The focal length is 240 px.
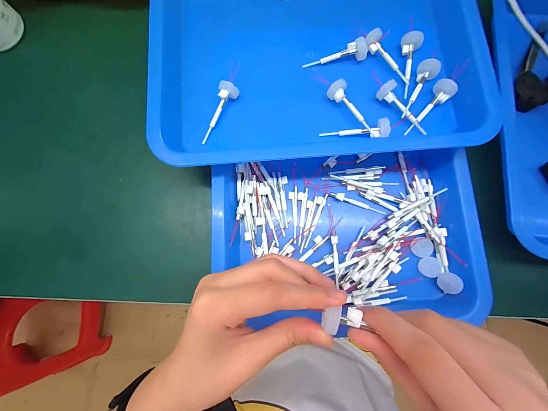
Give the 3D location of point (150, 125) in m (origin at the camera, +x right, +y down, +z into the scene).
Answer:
(-0.116, -0.075, 0.223)

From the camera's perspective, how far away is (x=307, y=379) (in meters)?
0.364

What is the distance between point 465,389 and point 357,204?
0.178 meters

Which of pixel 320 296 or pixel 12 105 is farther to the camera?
pixel 12 105

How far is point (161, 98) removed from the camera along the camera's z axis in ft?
0.754

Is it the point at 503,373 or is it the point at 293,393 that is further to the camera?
the point at 293,393

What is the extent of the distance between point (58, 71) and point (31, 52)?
0.041 metres

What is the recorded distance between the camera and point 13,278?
0.440 metres

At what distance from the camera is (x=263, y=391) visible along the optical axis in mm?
349

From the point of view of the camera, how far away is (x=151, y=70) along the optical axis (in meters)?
0.233

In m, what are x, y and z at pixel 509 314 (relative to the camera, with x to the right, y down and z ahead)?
(0.348, 0.161, 0.350)

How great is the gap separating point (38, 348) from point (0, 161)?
3.452ft

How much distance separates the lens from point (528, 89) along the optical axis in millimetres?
264

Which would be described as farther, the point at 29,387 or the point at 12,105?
the point at 29,387

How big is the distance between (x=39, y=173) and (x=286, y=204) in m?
0.470

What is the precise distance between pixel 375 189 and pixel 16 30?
1.642 ft

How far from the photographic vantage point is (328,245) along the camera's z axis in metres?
0.255

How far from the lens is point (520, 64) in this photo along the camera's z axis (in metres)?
0.287

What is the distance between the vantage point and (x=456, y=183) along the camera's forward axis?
240 millimetres

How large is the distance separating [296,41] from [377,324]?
287 mm

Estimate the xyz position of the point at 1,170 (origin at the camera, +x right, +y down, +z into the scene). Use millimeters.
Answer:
(-426, -55, 371)

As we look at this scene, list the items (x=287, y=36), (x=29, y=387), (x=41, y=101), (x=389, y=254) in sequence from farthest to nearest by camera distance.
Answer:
(x=29, y=387)
(x=41, y=101)
(x=287, y=36)
(x=389, y=254)

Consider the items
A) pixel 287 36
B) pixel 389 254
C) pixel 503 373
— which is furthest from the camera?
pixel 287 36
